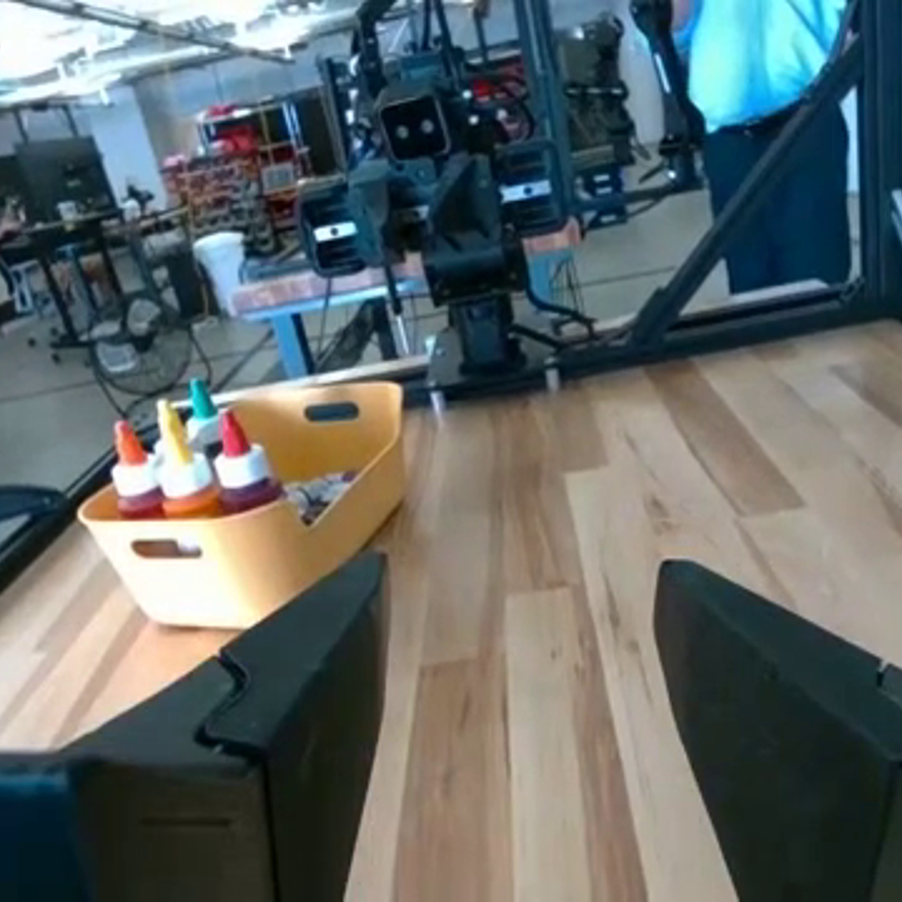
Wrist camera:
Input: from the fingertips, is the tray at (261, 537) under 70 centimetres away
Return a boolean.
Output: true
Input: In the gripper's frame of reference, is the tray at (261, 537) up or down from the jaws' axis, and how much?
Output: 13.2 centimetres down
